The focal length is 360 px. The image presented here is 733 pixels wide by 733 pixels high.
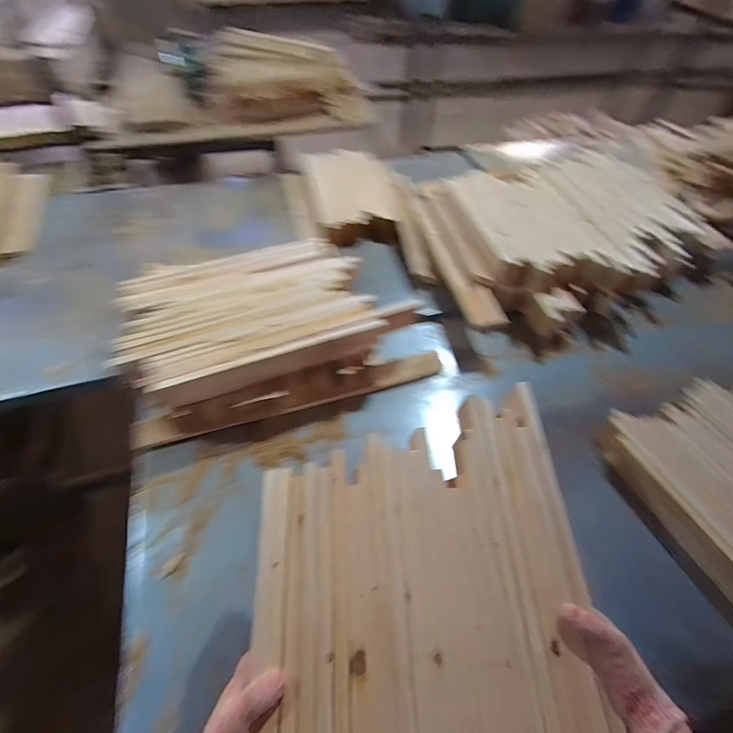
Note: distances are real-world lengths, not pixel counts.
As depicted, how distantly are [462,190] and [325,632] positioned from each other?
131.5 cm

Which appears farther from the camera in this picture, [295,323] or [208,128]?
[208,128]

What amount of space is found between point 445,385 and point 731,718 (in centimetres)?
87.1

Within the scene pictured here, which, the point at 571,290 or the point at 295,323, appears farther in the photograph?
the point at 571,290

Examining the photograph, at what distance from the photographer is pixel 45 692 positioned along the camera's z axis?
106.1 cm

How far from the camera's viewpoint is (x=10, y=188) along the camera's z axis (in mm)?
1251

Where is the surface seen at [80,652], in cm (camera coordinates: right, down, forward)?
(-89.5, 89.6, 113.5)

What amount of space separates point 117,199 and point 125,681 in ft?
4.39

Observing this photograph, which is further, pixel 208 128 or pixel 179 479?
pixel 208 128

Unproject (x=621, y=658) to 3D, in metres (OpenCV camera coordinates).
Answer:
(0.300, 0.344, 0.426)

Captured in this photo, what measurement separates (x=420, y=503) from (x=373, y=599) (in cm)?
13.4

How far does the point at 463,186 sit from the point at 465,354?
641 mm

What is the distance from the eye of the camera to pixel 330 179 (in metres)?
1.34

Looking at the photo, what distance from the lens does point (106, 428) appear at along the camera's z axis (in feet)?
4.37

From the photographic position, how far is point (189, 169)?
6.091 ft

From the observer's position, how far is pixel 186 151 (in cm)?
182.0

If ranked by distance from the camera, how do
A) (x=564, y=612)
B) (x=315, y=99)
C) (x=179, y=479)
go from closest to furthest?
(x=564, y=612) < (x=179, y=479) < (x=315, y=99)

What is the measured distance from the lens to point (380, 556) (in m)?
0.48

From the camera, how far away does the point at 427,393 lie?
36.56 inches

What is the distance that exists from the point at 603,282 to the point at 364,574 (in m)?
1.04

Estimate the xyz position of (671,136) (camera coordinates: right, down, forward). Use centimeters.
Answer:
(173.2, -130.8, 205.8)

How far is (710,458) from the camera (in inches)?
30.91

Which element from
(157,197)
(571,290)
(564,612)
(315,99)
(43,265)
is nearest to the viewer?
(564,612)
